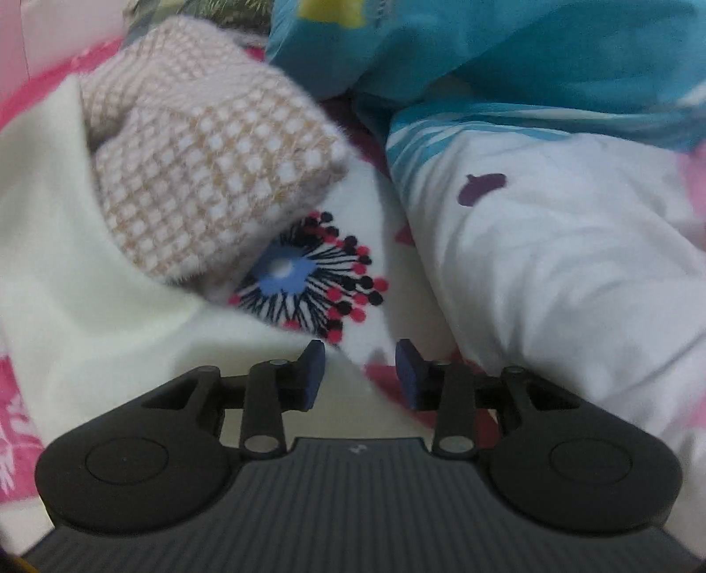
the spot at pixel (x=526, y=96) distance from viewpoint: 0.18 m.
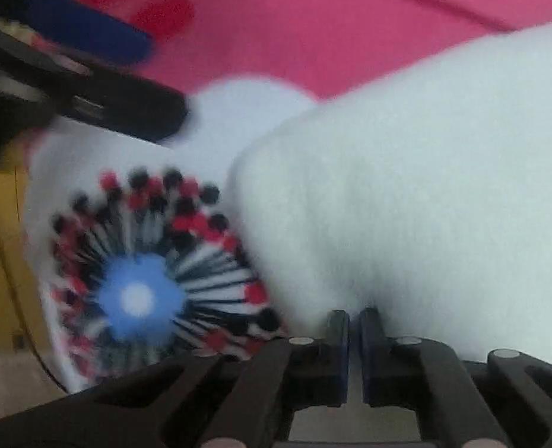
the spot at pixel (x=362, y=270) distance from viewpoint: 0.17 m.
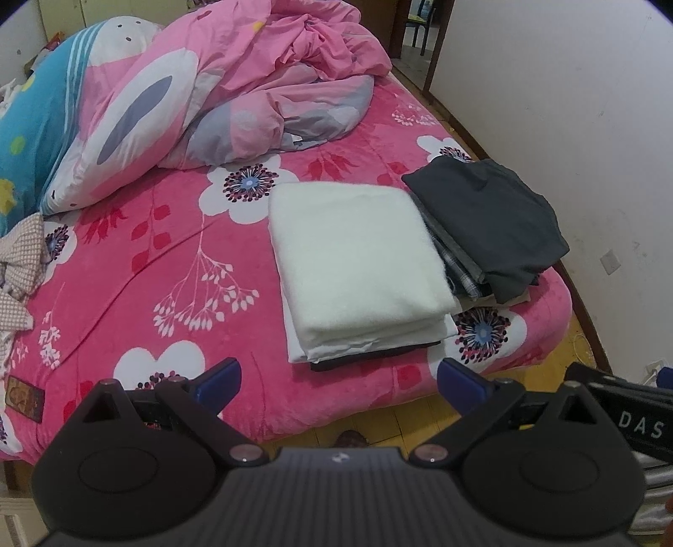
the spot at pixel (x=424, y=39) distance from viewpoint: 2.67 m.
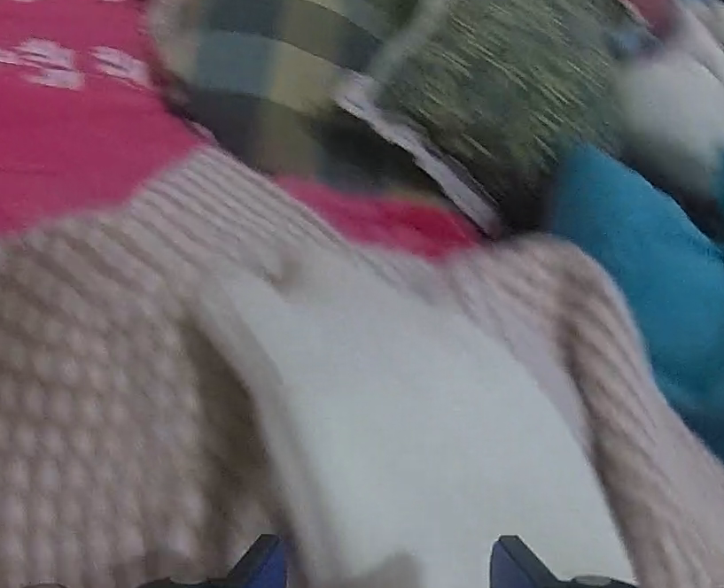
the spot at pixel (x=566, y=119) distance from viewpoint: 0.52 m.
